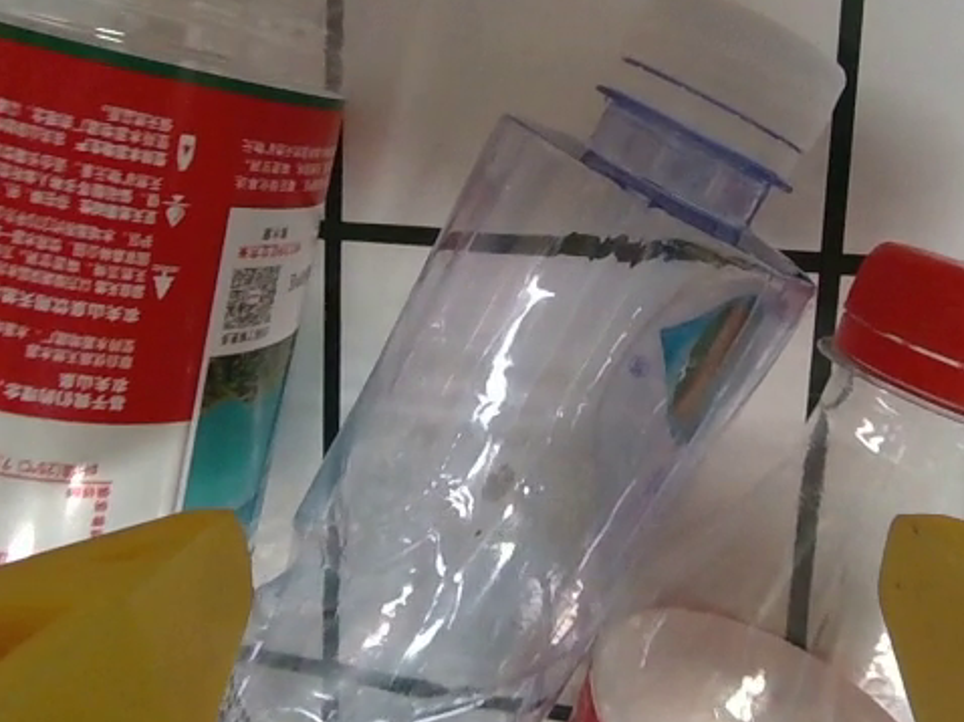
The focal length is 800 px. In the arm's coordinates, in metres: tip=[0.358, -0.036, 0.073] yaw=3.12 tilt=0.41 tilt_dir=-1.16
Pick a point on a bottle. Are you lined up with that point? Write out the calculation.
Bottle: pixel (599, 307)
Going straight down, the gripper lands at: (620, 409)
Gap right in the image ≈ -0.004 m
Gap up in the image ≈ 0.020 m
Image right, in the arm's axes = (cos(yaw), sin(yaw)) = (cos(3.12), sin(3.12)) = (-1.000, 0.022)
Image up, in the arm's axes = (-sin(yaw), cos(yaw)) = (-0.022, -1.000)
Move = gap right × image right + gap up × image up = -0.004 × (-1.000, 0.022) + 0.020 × (-0.022, -1.000) = (0.004, -0.020) m
Goal = tip + move = (0.358, -0.036) + (0.004, -0.020) = (0.362, -0.056) m
Distance to move = √(0.004² + (-0.020)²) = 0.02040 m
Lined up (within 0.02 m)? 0.02040 ≥ 0.02, so no
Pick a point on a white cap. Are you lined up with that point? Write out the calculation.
White cap: pixel (714, 65)
Going straight down, the gripper lands at: (620, 409)
Gap right in the image ≈ 0.017 m
Gap up in the image ≈ 0.065 m
Image right, in the arm's axes = (cos(yaw), sin(yaw)) = (cos(3.12), sin(3.12)) = (-1.000, 0.022)
Image up, in the arm's axes = (-sin(yaw), cos(yaw)) = (-0.022, -1.000)
Move = gap right × image right + gap up × image up = 0.017 × (-1.000, 0.022) + 0.065 × (-0.022, -1.000) = (-0.018, -0.065) m
Goal = tip + move = (0.358, -0.036) + (-0.018, -0.065) = (0.340, -0.101) m
Distance to move = √((-0.018)² + (-0.065)²) = 0.067 m
Lined up (within 0.02 m)? 0.067 ≥ 0.02, so no
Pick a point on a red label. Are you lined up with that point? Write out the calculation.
Red label: pixel (79, 174)
Going straight down, the gripper lands at: (620, 409)
Gap right in the image ≈ -0.067 m
Gap up in the image ≈ 0.045 m
Image right, in the arm's axes = (cos(yaw), sin(yaw)) = (cos(3.12), sin(3.12)) = (-1.000, 0.022)
Image up, in the arm's axes = (-sin(yaw), cos(yaw)) = (-0.022, -1.000)
Move = gap right × image right + gap up × image up = -0.067 × (-1.000, 0.022) + 0.045 × (-0.022, -1.000) = (0.066, -0.046) m
Goal = tip + move = (0.358, -0.036) + (0.066, -0.046) = (0.424, -0.082) m
Distance to move = √(0.066² + (-0.046)²) = 0.080 m
Lined up (within 0.02 m)? 0.080 ≥ 0.02, so no
